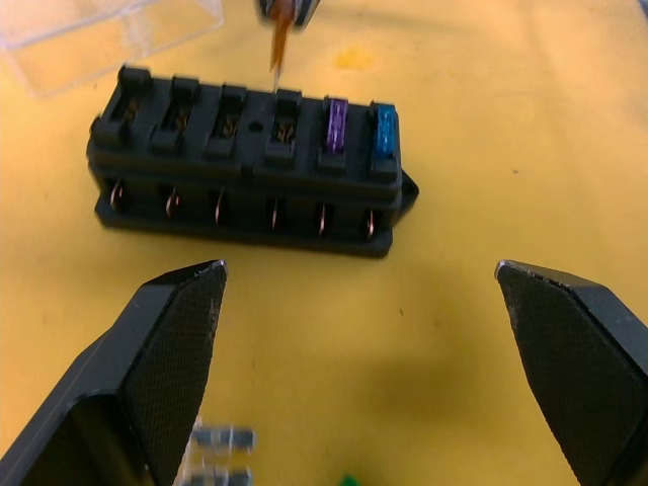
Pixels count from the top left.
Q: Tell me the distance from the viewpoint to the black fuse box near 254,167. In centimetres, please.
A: 12
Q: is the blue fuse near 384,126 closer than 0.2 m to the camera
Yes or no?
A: yes
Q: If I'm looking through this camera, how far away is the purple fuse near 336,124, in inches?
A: 5
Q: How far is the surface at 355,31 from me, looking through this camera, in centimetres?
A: 21
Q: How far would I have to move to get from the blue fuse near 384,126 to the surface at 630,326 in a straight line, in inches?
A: 3
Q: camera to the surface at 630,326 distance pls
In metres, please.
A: 0.06
